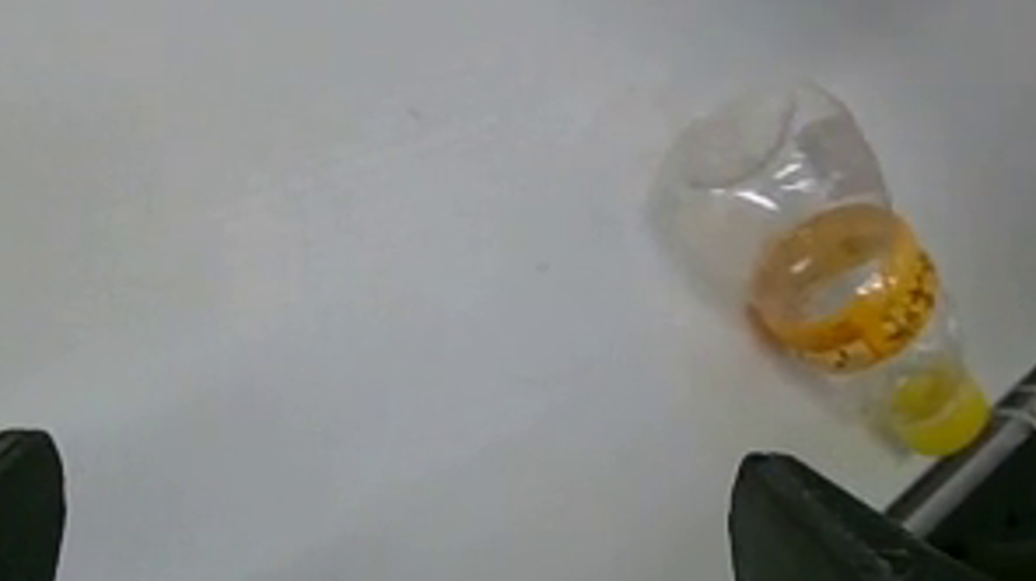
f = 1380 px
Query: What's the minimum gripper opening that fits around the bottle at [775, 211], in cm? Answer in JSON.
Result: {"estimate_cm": 6.1}
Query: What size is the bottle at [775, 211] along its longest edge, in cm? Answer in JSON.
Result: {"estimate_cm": 14.0}
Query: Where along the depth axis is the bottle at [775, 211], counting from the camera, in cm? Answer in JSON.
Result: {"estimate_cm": 48.0}
